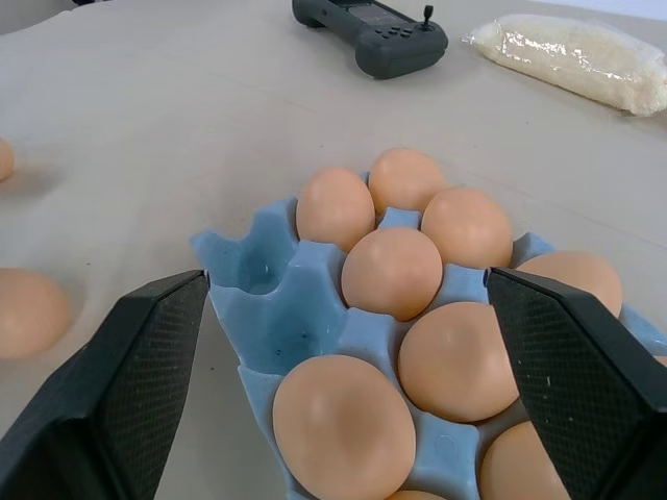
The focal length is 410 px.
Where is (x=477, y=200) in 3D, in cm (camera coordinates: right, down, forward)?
(6.6, -2.1, 18.2)

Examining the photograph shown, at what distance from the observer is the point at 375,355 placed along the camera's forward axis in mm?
148

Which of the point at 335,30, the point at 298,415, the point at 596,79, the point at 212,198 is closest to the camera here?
the point at 298,415

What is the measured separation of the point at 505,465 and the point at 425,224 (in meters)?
0.102

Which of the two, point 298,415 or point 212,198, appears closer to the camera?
point 298,415

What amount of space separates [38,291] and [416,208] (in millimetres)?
180

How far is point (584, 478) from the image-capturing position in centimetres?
6.5

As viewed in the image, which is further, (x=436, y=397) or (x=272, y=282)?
(x=272, y=282)

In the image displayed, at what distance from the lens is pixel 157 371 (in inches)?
2.77

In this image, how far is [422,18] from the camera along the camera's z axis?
1.628 ft

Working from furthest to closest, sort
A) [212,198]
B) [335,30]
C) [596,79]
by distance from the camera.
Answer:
[335,30], [596,79], [212,198]

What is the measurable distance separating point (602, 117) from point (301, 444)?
342 millimetres

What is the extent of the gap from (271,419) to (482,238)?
11.3 cm

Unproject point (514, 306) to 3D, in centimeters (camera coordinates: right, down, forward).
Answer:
(4.1, 1.3, 8.9)

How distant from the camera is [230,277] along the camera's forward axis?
203mm

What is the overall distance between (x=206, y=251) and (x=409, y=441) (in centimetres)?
12.5

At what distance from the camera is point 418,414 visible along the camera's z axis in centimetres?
12.9

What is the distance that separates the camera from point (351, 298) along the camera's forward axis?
16.8 centimetres

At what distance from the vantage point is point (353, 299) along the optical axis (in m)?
0.167

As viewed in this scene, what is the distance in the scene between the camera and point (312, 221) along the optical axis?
19.9cm

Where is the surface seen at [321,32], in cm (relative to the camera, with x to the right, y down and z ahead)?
(-0.9, -25.2, 47.8)

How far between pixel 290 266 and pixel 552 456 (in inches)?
4.91

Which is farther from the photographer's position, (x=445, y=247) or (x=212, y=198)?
(x=212, y=198)
